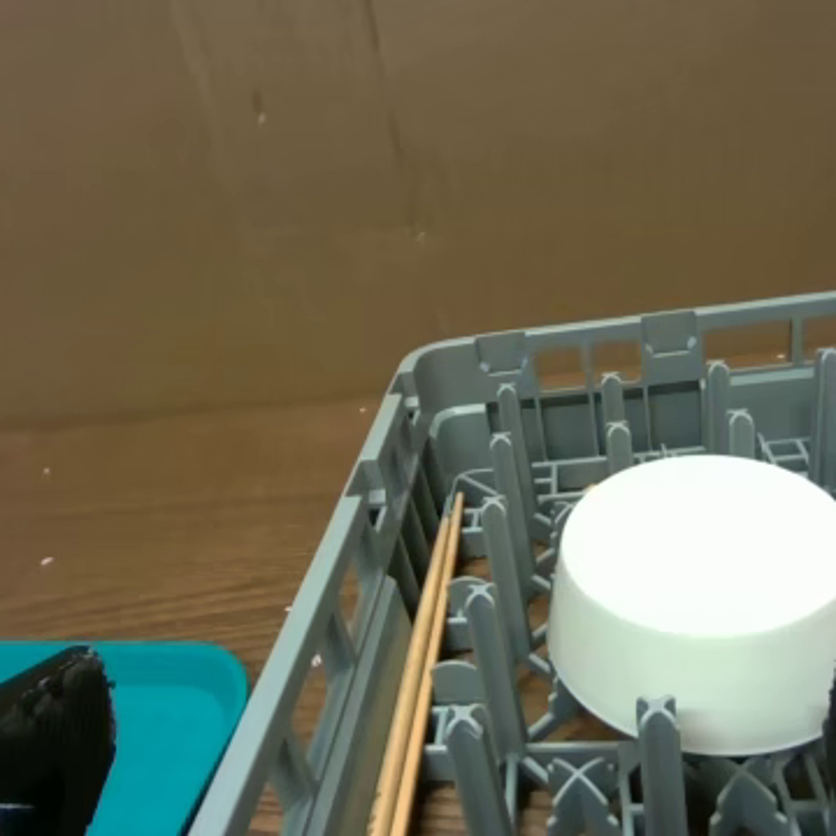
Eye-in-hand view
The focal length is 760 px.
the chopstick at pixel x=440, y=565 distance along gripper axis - 0.245 m
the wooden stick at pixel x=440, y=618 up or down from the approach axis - down
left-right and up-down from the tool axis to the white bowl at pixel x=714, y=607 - right: 0.074 m, down: 0.075 m
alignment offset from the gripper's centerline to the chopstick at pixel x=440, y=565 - left: 0.015 m, down: 0.157 m
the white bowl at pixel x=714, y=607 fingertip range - 0.153 m
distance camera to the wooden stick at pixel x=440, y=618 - 0.351 m
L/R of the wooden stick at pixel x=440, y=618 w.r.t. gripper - left
